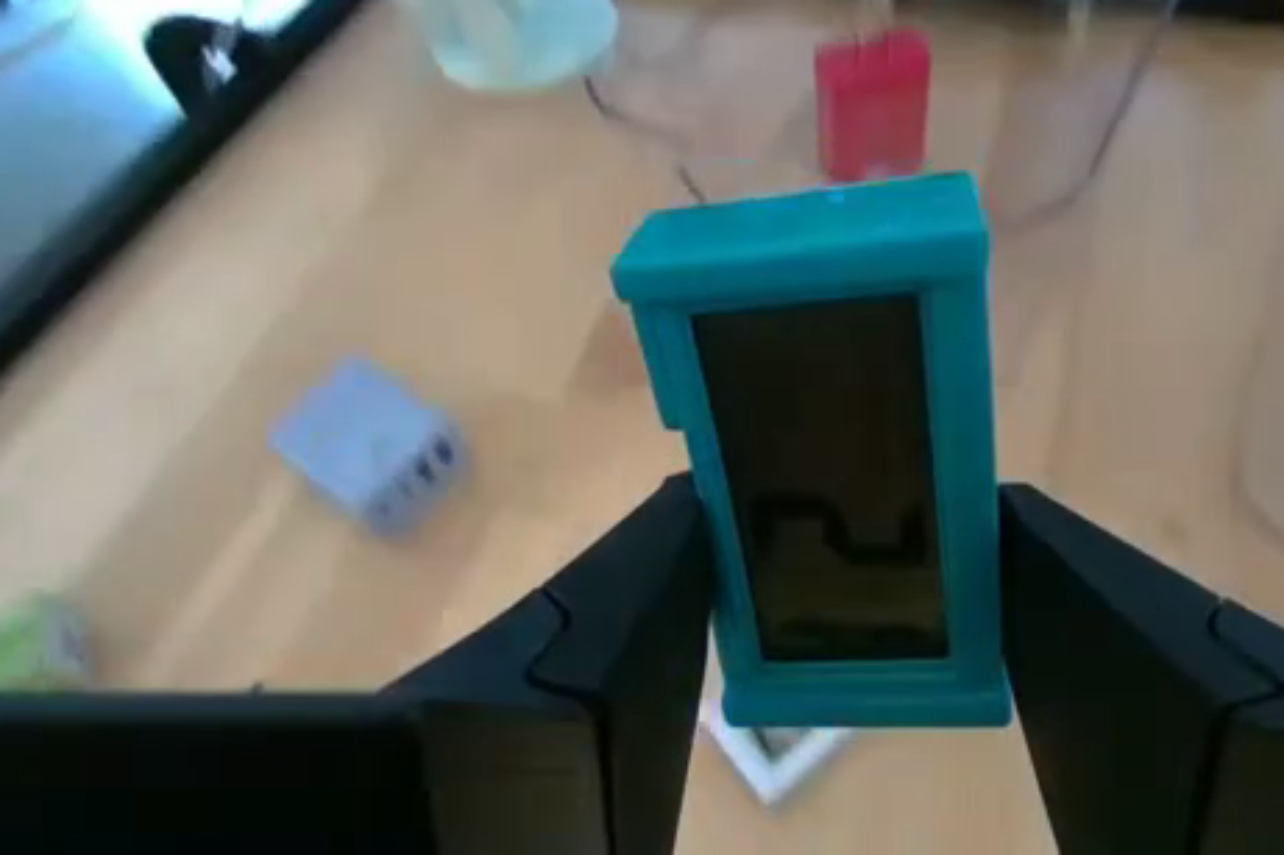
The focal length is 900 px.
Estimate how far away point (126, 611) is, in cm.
31.4
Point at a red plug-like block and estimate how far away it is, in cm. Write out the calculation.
Pixel: (870, 71)
Endpoints: (817, 105), (926, 105)
Apparent span = 926 - 817 = 109 px
Actual span ≈ 4.9 cm
Depth = focal length × actual span / apparent span = 900 × 4.9 / 109 = 40.5 cm
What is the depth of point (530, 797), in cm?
4.7
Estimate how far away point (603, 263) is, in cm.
40.1
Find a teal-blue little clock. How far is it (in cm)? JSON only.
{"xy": [800, 293], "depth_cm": 8.5}
